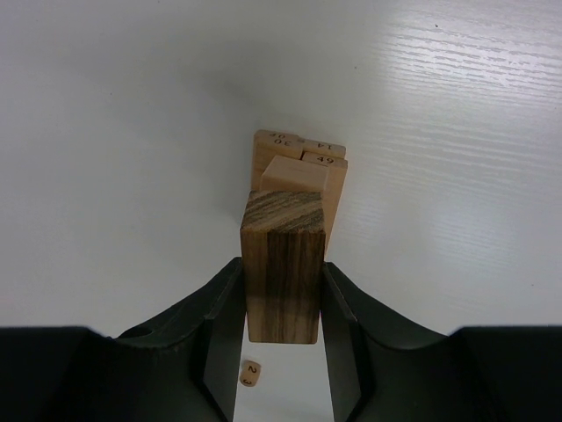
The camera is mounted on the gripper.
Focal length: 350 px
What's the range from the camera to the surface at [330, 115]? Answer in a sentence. From where the picture was taken, the surface at [330, 115] is about 197 mm away.
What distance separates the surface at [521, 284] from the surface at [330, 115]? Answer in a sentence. Measured point to point, the surface at [521, 284] and the surface at [330, 115] are 168 mm apart.
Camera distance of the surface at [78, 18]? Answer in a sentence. The surface at [78, 18] has a depth from the camera of 195 mm.
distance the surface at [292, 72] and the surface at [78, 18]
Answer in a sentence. The surface at [292, 72] and the surface at [78, 18] are 127 mm apart.
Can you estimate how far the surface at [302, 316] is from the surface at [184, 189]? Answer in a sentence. The surface at [302, 316] lies at a distance from the surface at [184, 189] of about 139 mm.
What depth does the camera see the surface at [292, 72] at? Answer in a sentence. The surface at [292, 72] has a depth from the camera of 189 mm.
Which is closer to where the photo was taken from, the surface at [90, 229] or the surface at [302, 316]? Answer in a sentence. Of the surface at [302, 316] and the surface at [90, 229], the one nearer the lens is the surface at [302, 316].
